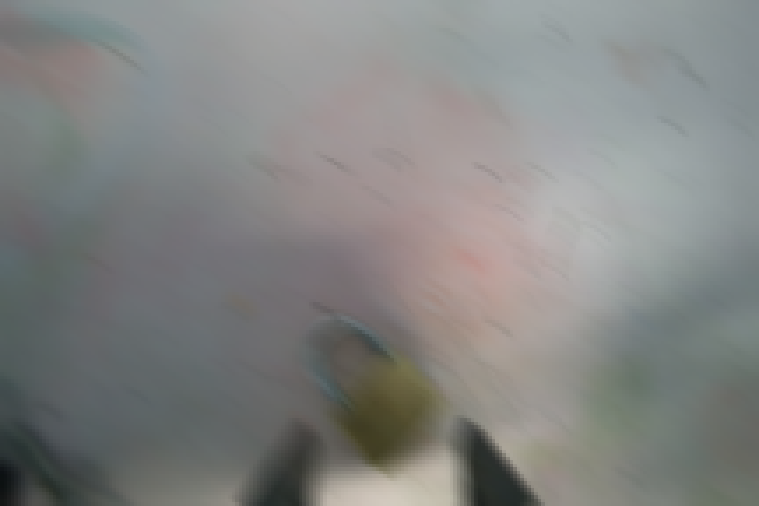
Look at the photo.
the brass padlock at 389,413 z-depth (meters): 0.11
